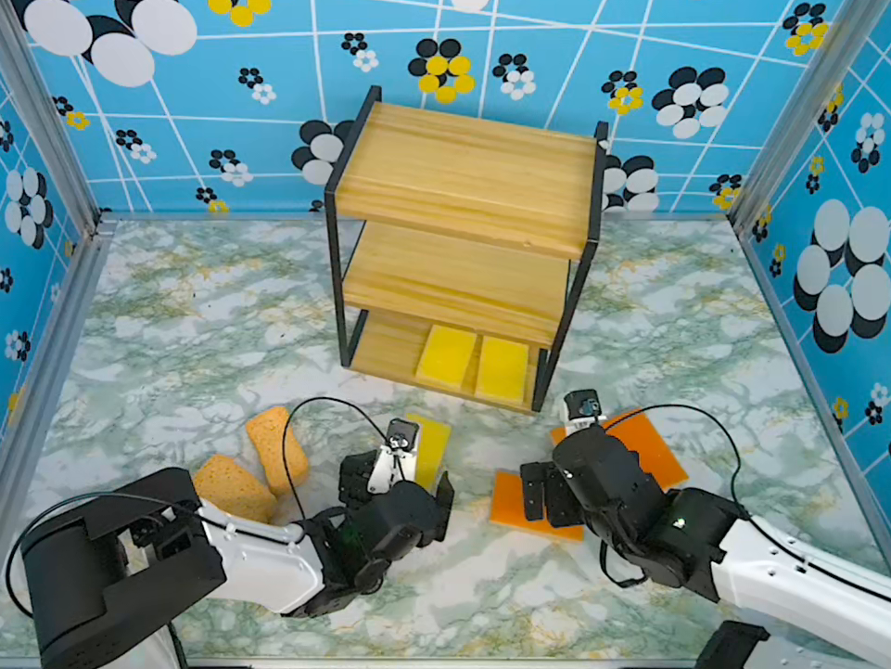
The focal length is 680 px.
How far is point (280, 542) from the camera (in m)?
0.576
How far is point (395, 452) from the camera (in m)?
0.741
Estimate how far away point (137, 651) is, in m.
0.550
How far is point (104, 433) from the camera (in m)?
0.971
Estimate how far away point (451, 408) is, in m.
0.988
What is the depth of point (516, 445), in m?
0.958
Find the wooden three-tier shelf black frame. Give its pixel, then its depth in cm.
(439, 219), 75.5 cm
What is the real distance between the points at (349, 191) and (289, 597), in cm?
42.0
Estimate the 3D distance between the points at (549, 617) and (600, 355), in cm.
39.3
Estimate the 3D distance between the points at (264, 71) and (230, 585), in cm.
77.3
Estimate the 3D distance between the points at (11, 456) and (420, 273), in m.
0.655
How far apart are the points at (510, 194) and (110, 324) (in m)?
0.675
